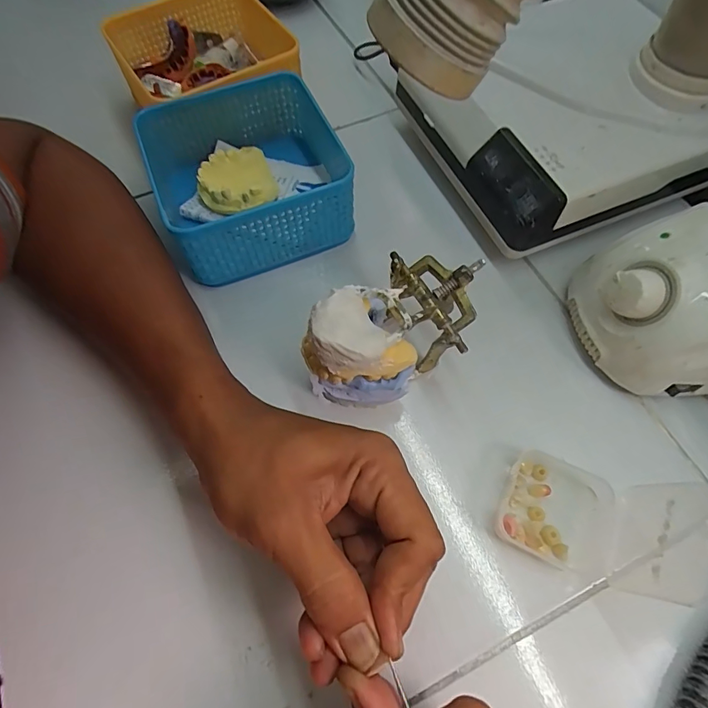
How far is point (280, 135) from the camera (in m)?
0.295
